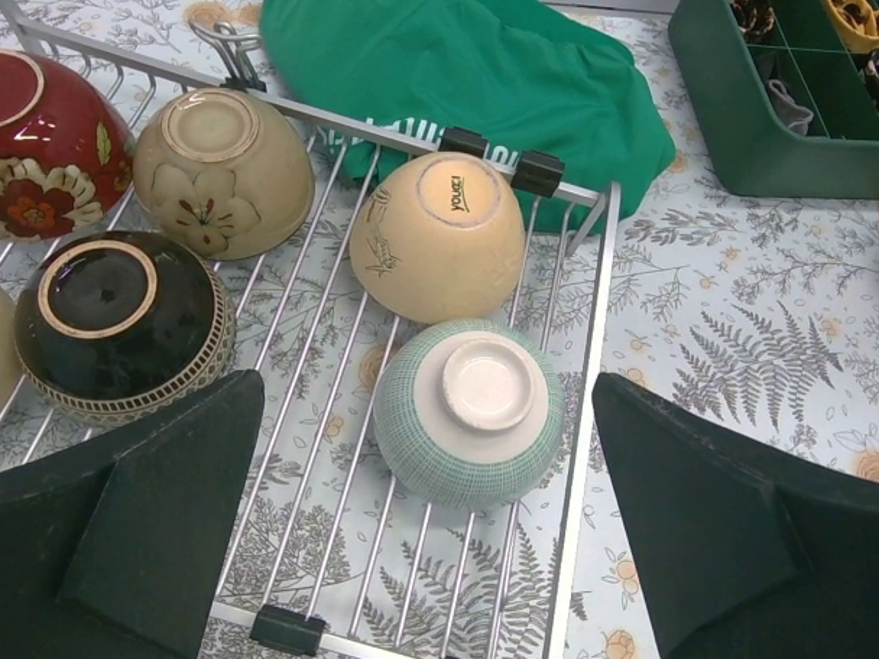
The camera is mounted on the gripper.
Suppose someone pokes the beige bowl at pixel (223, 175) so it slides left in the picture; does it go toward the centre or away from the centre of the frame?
away from the centre
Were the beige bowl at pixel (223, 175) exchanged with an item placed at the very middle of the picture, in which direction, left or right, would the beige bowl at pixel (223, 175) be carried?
right
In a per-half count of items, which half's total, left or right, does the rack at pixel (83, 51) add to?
left
